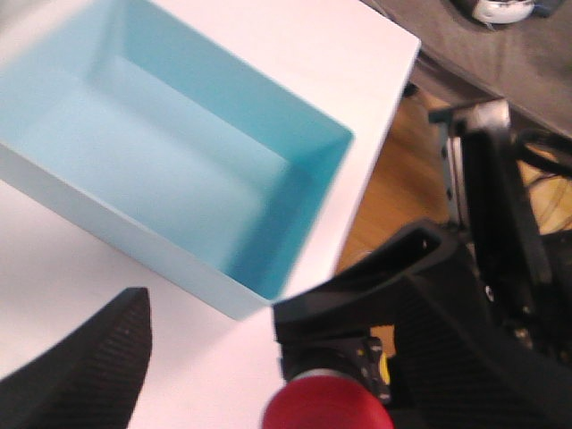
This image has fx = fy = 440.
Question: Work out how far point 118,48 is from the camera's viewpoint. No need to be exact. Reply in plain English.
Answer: Seen from the camera, point 118,48 lies at a depth of 22 in.

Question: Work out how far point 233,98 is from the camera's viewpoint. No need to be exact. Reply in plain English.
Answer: Seen from the camera, point 233,98 lies at a depth of 22 in.

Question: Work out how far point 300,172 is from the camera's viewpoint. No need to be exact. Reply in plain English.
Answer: Seen from the camera, point 300,172 lies at a depth of 23 in.

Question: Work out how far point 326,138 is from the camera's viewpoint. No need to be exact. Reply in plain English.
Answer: Seen from the camera, point 326,138 lies at a depth of 21 in.

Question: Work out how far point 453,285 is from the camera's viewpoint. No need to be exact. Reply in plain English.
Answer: Seen from the camera, point 453,285 lies at a depth of 6 in.

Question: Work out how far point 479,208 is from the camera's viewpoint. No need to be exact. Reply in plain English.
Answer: Seen from the camera, point 479,208 lies at a depth of 6 in.

